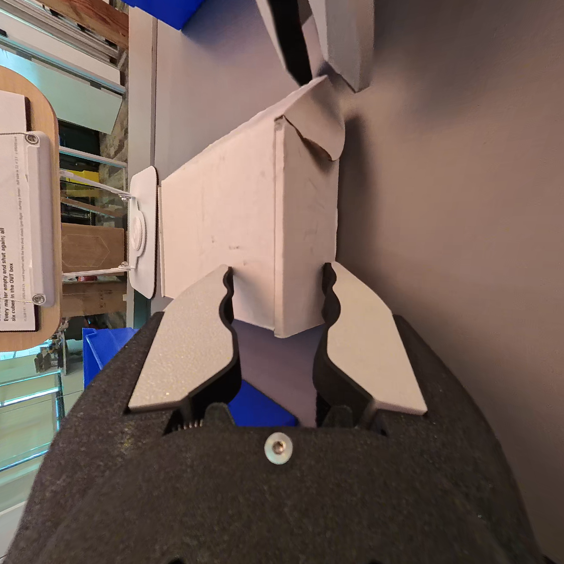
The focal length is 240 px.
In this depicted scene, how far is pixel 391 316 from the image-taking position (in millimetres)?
90

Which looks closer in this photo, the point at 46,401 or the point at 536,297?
the point at 536,297

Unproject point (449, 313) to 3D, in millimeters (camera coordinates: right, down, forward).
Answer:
(79, 15, 112)

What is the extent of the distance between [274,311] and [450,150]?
0.368ft

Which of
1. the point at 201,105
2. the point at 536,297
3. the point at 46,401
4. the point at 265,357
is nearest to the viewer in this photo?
the point at 536,297

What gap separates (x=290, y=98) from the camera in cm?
12.1

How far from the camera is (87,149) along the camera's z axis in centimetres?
442.8

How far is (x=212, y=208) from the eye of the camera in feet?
0.51

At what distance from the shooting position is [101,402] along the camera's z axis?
0.199 ft

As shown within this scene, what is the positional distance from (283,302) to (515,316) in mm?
97

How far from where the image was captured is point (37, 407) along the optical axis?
375.5 cm

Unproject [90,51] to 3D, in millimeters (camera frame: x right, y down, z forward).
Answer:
(-2615, -3143, 3228)

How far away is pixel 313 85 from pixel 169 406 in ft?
0.51

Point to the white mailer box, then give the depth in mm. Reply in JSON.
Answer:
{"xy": [219, 232], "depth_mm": 151}

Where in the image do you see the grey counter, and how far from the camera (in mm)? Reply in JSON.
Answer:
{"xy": [442, 274], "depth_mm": 113}

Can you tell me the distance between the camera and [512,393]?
0.10 meters

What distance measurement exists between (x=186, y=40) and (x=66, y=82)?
14.085 feet

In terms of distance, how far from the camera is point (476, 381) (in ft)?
0.35

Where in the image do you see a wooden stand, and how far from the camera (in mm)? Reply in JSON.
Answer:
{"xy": [49, 323], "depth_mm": 322}

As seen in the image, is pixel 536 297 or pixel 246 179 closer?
pixel 536 297
